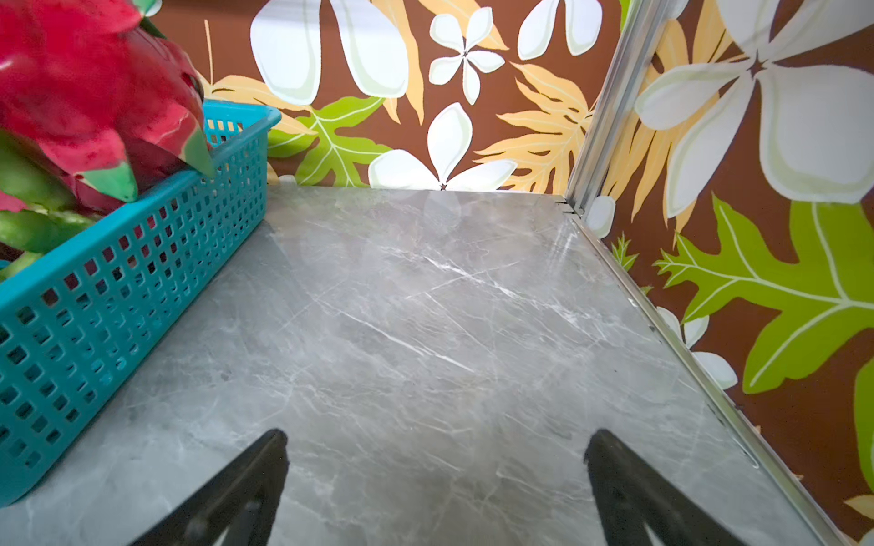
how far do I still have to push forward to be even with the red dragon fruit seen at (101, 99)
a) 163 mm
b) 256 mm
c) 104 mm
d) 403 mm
c
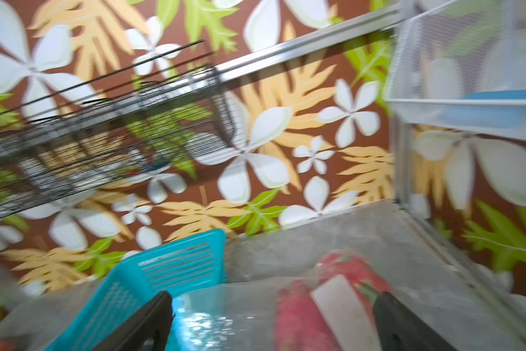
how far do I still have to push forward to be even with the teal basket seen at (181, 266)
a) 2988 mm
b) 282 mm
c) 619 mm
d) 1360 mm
b
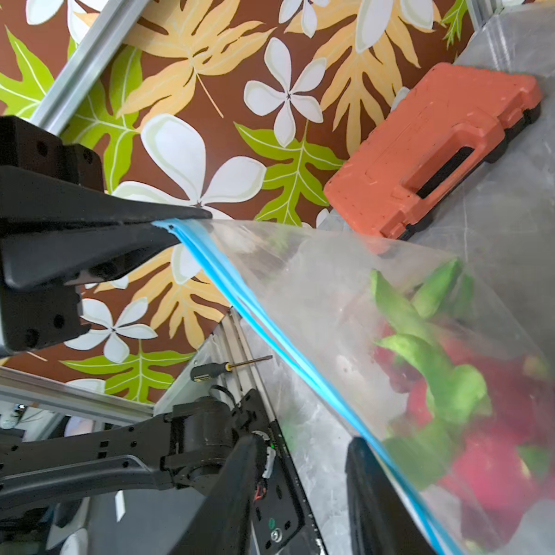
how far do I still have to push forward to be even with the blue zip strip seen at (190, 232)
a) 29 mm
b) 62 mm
b
